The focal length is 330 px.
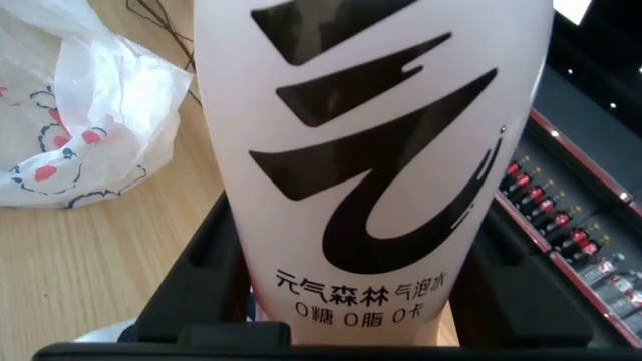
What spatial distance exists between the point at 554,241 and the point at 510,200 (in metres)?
0.278

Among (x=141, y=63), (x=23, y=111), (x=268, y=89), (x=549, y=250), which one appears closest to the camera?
(x=268, y=89)

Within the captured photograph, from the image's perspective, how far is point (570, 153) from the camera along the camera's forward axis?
1637mm

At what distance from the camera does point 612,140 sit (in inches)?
65.66

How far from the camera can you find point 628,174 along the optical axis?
1607 millimetres

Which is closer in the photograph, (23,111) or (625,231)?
(23,111)

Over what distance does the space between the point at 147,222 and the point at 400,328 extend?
25.9cm

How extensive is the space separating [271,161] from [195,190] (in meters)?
0.328

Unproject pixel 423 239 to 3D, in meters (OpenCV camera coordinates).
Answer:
(0.022, 0.012, 0.067)

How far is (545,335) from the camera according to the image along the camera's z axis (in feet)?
0.205

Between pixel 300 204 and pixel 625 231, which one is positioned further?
pixel 625 231

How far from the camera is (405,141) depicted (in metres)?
0.055

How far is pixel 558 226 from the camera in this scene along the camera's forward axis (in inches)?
64.34

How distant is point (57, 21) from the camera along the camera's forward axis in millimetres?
326

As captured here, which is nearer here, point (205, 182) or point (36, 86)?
point (36, 86)

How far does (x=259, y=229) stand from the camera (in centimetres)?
7.1

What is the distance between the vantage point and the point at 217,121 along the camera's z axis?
62mm

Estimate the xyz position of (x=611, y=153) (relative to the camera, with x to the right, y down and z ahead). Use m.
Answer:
(1.500, -0.144, 1.648)

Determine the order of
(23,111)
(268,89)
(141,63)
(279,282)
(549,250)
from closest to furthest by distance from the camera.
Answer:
(268,89)
(279,282)
(23,111)
(141,63)
(549,250)

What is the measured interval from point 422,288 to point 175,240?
0.263 m

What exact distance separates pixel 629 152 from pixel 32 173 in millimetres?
2274

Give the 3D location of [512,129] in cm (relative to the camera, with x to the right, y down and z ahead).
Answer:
(3.6, -1.0, 6.0)

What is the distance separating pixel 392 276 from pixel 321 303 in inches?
0.70
